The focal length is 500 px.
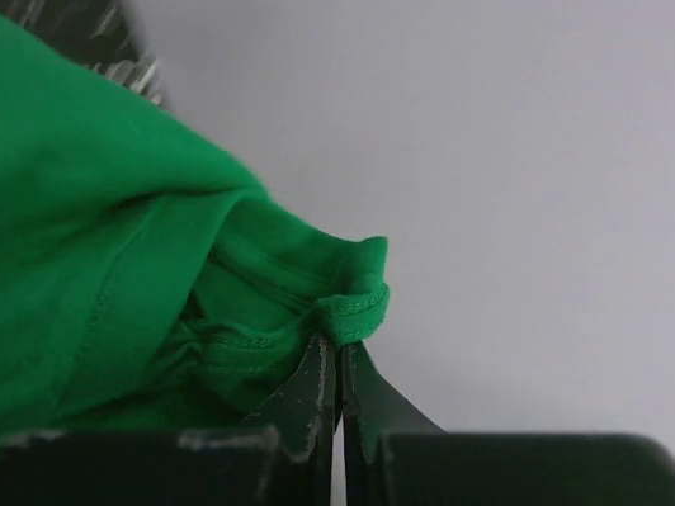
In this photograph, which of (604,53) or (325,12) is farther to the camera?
(325,12)

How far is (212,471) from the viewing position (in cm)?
3.2

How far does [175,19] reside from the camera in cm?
44.6

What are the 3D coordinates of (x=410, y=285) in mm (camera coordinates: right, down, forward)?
(67, 31, 456)

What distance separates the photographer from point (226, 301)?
0.552 feet

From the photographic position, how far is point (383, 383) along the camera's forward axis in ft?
0.33

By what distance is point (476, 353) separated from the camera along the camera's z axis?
1.493 ft

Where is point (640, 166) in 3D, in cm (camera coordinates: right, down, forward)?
(21.2, -6.0, 34.5)

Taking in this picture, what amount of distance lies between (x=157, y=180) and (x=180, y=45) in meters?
0.34

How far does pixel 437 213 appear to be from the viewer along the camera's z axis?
419 mm

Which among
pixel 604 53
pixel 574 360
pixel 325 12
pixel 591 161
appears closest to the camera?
pixel 604 53

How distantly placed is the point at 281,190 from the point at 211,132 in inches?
3.41

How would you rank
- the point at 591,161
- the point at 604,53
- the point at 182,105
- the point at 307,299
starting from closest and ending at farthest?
1. the point at 307,299
2. the point at 604,53
3. the point at 591,161
4. the point at 182,105

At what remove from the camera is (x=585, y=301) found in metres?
0.40

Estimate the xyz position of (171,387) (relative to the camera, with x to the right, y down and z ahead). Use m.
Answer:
(-0.056, 0.046, 0.167)

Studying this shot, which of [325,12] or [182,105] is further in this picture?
[182,105]

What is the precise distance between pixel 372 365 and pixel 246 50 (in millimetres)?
383

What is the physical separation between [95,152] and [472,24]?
29.0 cm

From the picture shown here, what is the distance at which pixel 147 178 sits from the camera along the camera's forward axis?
16.8cm

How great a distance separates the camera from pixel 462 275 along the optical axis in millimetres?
431

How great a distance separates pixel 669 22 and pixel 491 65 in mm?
108

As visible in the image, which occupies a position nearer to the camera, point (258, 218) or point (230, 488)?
point (230, 488)

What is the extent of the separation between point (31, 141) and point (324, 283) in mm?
99
